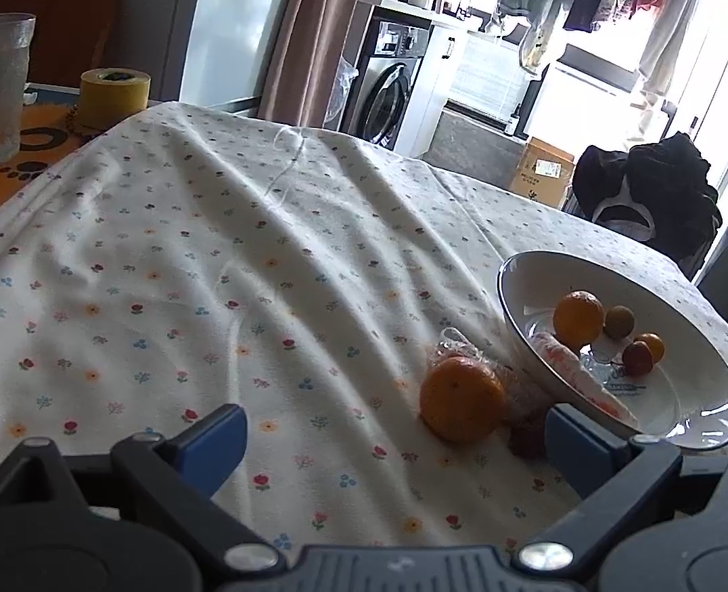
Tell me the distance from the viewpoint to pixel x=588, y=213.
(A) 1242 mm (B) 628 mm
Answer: A
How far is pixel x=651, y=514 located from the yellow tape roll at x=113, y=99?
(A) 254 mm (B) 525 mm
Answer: B
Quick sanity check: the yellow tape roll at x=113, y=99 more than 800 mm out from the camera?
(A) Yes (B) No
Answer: B
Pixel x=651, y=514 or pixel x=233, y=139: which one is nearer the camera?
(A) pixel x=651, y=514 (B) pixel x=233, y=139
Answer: A
